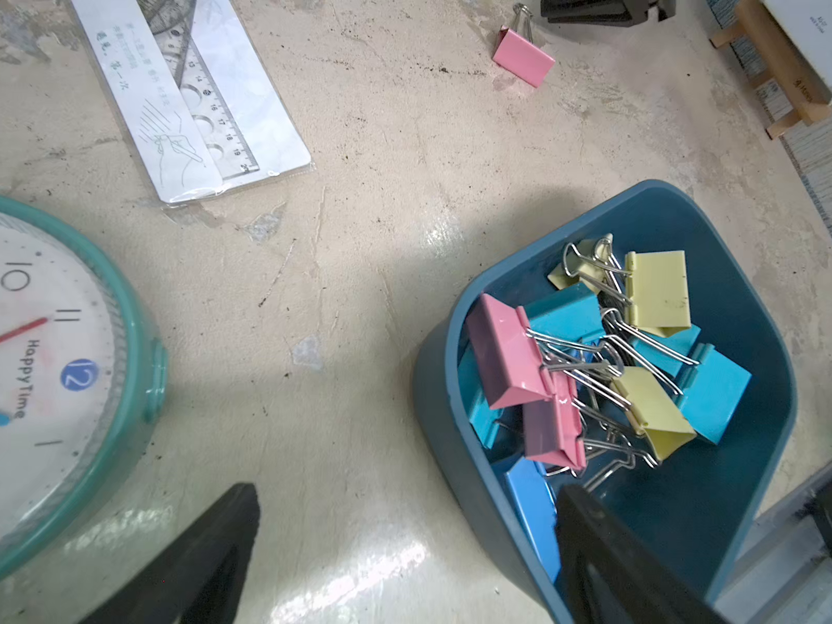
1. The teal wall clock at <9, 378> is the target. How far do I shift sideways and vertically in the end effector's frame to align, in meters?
Go 0.124 m to the left and 0.022 m up.
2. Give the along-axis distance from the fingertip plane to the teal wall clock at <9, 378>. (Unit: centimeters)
2.3 cm forward.
